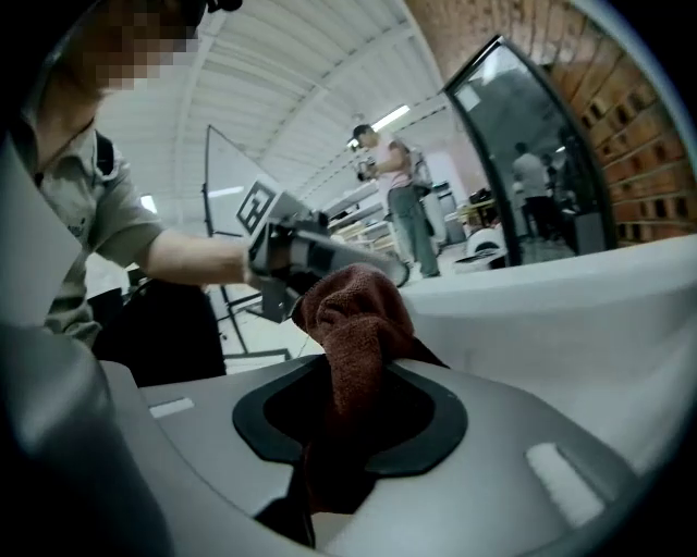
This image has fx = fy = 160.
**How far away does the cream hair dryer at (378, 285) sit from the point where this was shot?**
I can't answer that: there isn't a cream hair dryer in the photo.

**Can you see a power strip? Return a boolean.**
false

**Is the gap between the camera and the point at (276, 360) smaller than 2 metres? Return a boolean.**
true

**Where in the image can you see the cloth?**
(349, 310)

**distance camera the point at (276, 199)**
0.138 metres from the camera.

